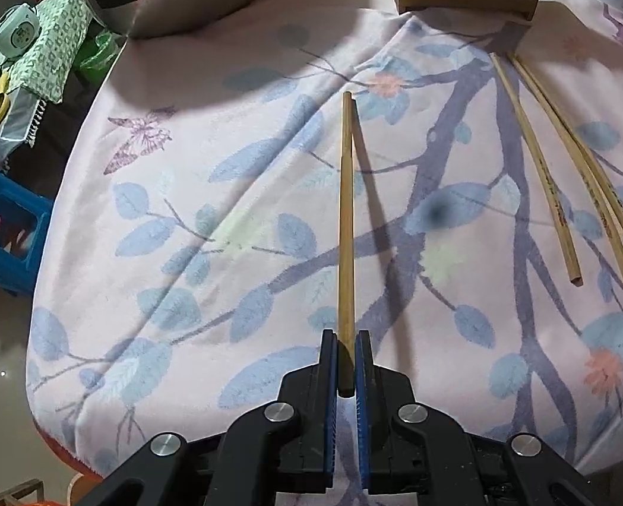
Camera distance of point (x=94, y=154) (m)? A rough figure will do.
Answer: 0.26 metres
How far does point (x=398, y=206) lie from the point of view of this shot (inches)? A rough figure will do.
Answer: 8 inches
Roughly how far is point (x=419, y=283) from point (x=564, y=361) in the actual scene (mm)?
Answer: 89 millimetres
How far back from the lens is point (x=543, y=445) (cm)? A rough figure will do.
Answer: 6 centimetres
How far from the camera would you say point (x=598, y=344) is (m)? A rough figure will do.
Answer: 0.15 metres
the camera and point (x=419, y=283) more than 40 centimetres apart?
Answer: no
